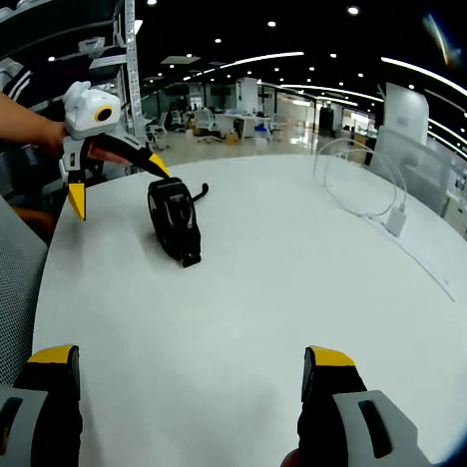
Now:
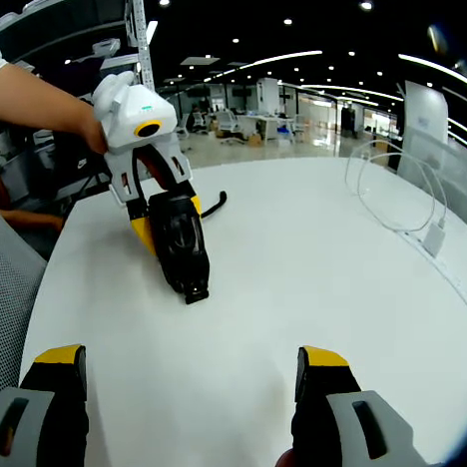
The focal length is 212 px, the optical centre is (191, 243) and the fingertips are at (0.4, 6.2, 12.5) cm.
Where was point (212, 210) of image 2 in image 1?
[196, 198]
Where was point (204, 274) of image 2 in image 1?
[196, 244]
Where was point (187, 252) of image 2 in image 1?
[183, 225]
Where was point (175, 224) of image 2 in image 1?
[175, 200]
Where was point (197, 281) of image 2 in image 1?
[191, 248]
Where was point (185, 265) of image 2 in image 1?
[180, 236]
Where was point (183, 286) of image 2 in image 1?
[180, 252]
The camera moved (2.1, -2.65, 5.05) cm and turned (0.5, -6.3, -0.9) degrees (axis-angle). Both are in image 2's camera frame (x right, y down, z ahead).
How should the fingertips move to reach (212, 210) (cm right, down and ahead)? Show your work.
Same point in image 1: (196, 198)
Lens distortion: small
Corrected for the turn = (196, 198) rotated by (-0.5, 6.3, 0.9) degrees = (220, 200)
Shift in y = 200 - 210 = -10 px
Pixels from centre = 200 - 243 = -43 px
Depth = (focal length × move down - pixels from centre × move ahead) / shift = (212 × (-2.65) - (-43) × 5.05) / (-10) = (-561.8 - (-217.15)) / (-10) = -344.65 / (-10) = 34.5 cm
Right of the camera ≈ 3.3 cm
Down from the camera ≈ -5.5 cm
Offset = (right, down, depth) - fingertips = (3.3, -5.5, 34.5) - (0.4, 6.2, 12.5) = (2.9, -11.7, 22.0) cm
Would the fingertips close on that exact spot? no
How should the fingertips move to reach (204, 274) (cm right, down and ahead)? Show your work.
Same point in image 1: (196, 244)
Lens distortion: small
Corrected for the turn = (196, 244) rotated by (-0.5, 6.3, 0.9) degrees = (219, 246)
Shift in y = 246 - 274 = -28 px
Pixels from centre = 246 - 243 = 3 px
Depth = (focal length × move down - pixels from centre × move ahead) / shift = (212 × (-2.65) - 3 × 5.05) / (-28) = (-561.8 - 15.15) / (-28) = -576.95 / (-28) = 20.6 cm
Right of the camera = (x - centre x) × depth / focal length = (204 - 191) × 20.6 / 212 = 1.3 cm
Down from the camera = (y - centre y) × depth / focal length = (274 - 243) × 20.6 / 212 = 3.0 cm
Offset = (right, down, depth) - fingertips = (1.3, 3.0, 20.6) - (0.4, 6.2, 12.5) = (0.9, -3.2, 8.1) cm
Would the fingertips close on that exact spot? no
